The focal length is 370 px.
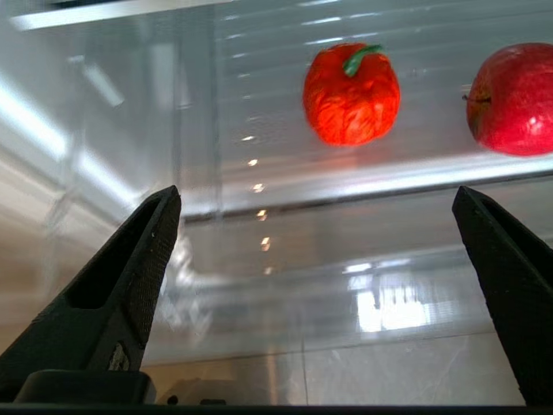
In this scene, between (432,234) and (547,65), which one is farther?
(432,234)

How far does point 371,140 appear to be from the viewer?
0.310 m

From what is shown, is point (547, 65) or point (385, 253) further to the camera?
point (385, 253)

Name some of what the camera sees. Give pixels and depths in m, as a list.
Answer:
- apple [533,98]: 0.237 m
- orange-red fruit [351,95]: 0.269 m

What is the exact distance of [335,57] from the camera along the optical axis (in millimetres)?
280

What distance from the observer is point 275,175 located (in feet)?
1.031

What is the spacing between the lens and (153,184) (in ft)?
1.023

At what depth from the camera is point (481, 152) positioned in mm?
311

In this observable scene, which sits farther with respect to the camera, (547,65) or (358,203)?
(358,203)

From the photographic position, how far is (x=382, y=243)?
333 mm

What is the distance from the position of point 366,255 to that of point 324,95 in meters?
0.147

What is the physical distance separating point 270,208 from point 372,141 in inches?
4.34

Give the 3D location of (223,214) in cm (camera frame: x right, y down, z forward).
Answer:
(-5.0, 0.6, 34.7)

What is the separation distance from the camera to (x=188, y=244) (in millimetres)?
349

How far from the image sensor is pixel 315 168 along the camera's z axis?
0.312m

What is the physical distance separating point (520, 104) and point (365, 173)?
12.4 cm

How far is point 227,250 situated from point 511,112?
9.90 inches

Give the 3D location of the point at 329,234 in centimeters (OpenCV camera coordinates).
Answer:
(4.9, 2.5, 34.1)
